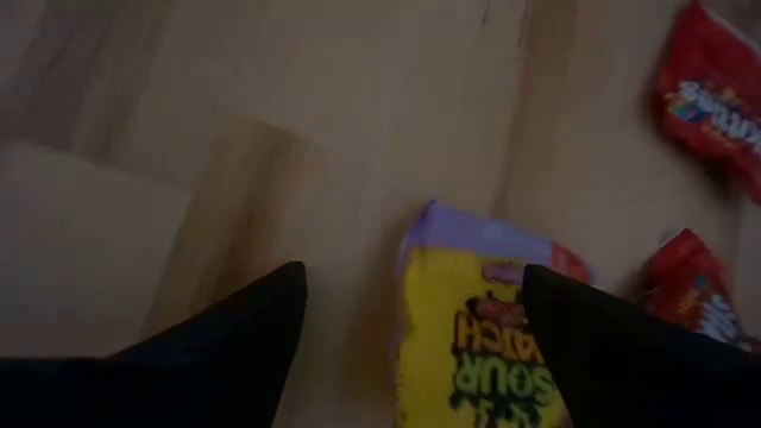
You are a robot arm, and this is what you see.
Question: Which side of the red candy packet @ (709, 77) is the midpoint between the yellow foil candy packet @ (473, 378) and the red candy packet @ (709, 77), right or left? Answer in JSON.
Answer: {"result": "left"}

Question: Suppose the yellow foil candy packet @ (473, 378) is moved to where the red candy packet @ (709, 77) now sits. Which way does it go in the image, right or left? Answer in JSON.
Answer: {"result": "right"}

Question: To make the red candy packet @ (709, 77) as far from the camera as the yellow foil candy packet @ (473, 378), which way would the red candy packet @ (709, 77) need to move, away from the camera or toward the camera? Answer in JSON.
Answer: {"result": "toward the camera"}

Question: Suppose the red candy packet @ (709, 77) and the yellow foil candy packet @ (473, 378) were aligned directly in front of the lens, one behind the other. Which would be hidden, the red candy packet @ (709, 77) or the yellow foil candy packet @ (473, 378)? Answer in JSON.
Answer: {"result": "the red candy packet"}

